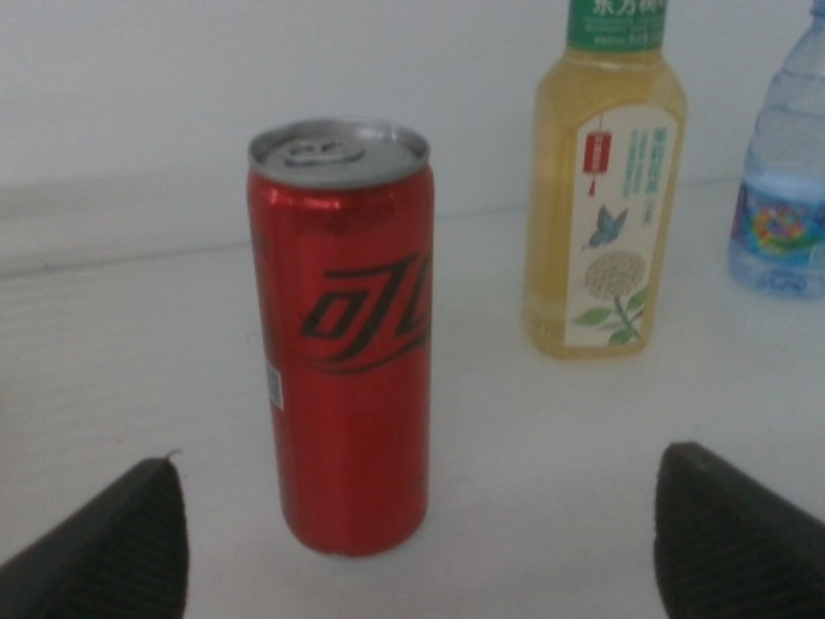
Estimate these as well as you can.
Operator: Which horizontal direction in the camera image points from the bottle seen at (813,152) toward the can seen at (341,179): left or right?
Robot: Left
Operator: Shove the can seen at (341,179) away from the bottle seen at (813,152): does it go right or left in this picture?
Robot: Left
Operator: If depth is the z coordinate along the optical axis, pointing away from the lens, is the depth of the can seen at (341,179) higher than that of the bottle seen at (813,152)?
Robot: No
